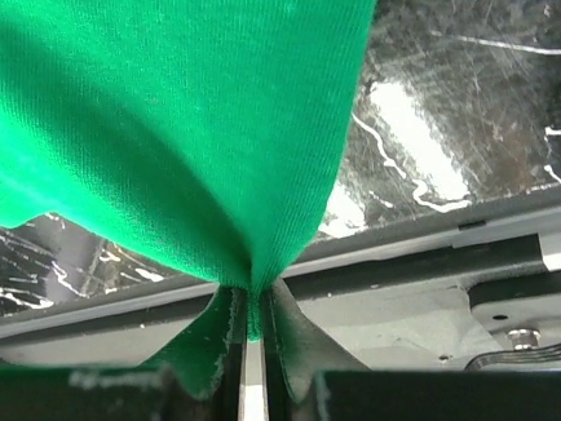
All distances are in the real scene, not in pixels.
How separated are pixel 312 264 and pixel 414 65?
0.14m

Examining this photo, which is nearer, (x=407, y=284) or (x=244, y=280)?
(x=244, y=280)

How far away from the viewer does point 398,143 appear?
0.15 m

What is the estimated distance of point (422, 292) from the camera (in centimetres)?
22.4

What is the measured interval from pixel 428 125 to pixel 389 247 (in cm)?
9.2

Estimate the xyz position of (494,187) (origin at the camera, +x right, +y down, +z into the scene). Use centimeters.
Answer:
(6.6, -0.7, 15.9)

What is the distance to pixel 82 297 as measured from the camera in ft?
0.94

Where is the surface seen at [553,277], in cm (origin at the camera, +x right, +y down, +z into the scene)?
(10.4, 2.5, 19.5)

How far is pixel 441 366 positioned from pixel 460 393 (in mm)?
276

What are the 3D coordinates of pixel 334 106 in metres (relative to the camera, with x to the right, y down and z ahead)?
(0.013, -0.026, 0.129)

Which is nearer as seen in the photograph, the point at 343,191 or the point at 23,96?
the point at 23,96

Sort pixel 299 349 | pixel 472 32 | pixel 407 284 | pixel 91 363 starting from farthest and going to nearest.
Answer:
pixel 91 363 > pixel 407 284 > pixel 472 32 > pixel 299 349

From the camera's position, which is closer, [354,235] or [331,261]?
[354,235]

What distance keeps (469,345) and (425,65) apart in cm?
18.1

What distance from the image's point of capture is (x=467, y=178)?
0.16 meters

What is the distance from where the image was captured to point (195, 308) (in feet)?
0.94

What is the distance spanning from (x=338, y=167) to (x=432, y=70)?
0.04 m

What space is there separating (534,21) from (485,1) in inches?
0.48

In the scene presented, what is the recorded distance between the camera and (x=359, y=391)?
37 mm

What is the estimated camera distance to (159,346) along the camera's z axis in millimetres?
340

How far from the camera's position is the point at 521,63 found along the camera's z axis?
0.391 feet

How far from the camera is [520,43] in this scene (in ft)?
0.38

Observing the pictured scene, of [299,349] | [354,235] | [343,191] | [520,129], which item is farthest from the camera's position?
[354,235]
